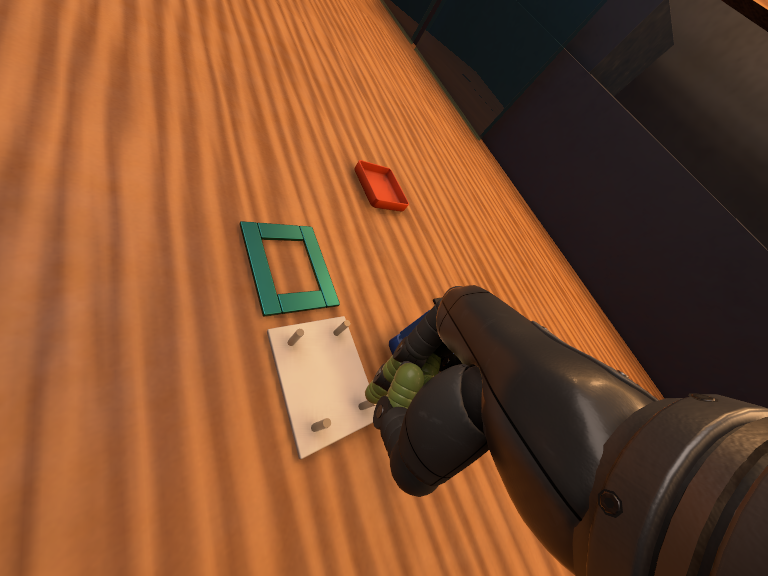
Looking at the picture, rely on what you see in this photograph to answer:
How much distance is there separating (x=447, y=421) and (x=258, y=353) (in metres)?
0.313

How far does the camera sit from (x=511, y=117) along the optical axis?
4.903 feet

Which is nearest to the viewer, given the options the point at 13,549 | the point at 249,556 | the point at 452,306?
the point at 452,306

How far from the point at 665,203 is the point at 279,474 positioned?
61.30 inches

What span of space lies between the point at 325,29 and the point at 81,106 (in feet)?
3.462

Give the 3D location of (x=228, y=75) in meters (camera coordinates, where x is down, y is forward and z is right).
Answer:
(-0.460, 0.591, -0.336)

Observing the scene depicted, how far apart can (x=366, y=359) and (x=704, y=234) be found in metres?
1.388

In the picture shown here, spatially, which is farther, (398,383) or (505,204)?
(505,204)

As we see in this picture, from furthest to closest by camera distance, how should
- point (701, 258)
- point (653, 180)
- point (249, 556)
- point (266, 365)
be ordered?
point (653, 180), point (701, 258), point (266, 365), point (249, 556)

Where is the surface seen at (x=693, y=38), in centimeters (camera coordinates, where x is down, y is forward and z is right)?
(-179.9, 196.9, 223.2)

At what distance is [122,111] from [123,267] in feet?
0.903

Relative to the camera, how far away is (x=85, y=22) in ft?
1.478

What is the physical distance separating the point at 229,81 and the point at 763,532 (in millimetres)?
816

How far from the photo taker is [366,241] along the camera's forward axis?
0.570m

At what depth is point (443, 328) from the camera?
12.3 cm

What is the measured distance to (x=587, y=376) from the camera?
0.227 feet

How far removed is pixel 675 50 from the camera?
80.20 inches

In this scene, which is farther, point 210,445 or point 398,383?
point 210,445

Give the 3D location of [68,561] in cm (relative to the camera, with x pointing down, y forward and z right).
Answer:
(20.1, 20.1, -23.2)

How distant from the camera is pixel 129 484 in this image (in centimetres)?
23.5

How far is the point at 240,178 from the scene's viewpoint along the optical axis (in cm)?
46.8

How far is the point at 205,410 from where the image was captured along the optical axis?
0.287 m

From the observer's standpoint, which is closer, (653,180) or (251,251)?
(251,251)
